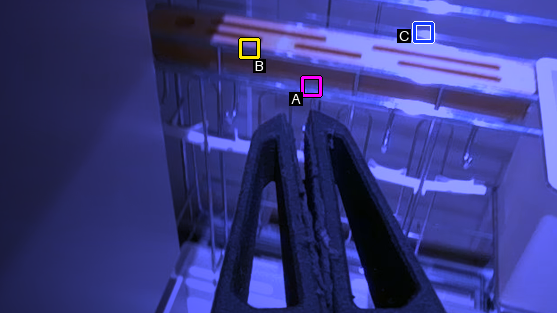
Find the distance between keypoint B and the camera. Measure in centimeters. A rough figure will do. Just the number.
53
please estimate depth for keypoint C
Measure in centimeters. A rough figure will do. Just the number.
70
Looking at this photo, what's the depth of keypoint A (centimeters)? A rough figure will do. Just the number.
54
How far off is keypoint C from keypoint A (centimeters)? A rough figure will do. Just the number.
22
